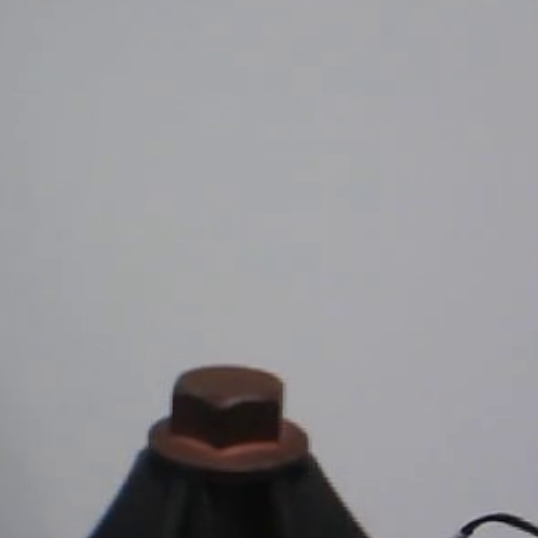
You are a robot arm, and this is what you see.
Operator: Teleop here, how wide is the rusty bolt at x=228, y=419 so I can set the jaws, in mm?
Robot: 14 mm.
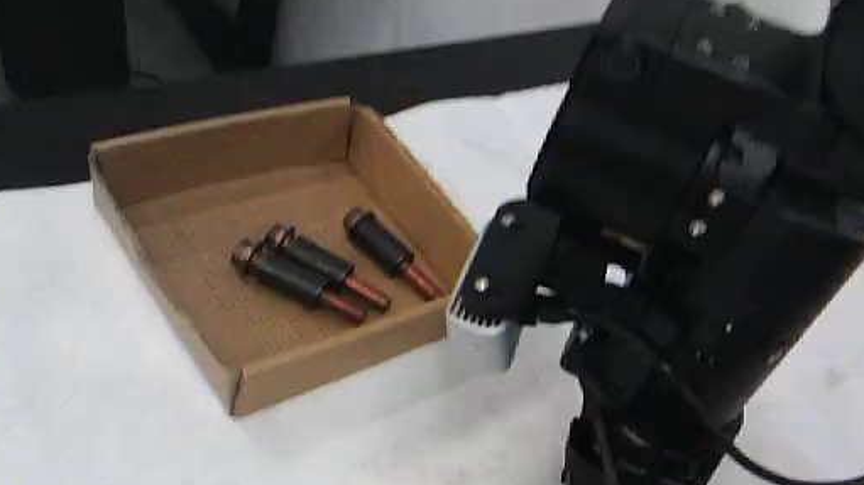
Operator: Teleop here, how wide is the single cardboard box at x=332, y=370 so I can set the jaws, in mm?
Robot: 167 mm.
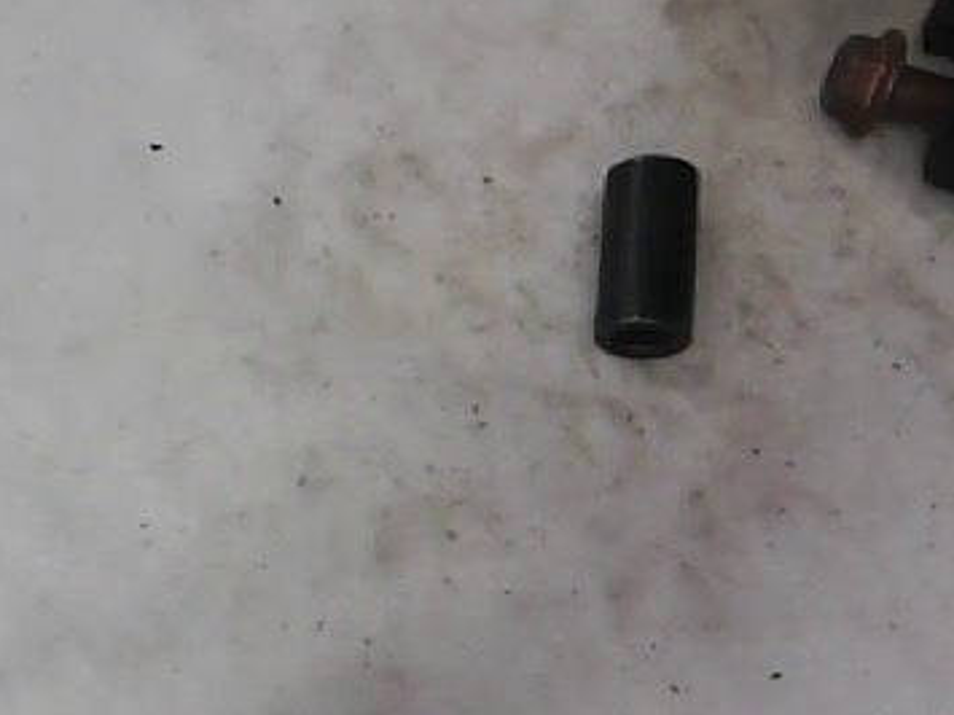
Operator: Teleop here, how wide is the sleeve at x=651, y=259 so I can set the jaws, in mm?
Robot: 17 mm.
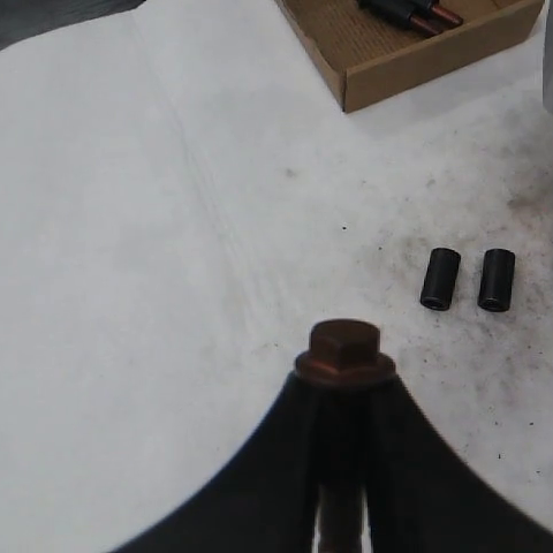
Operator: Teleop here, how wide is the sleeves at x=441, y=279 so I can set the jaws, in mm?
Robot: 16 mm.
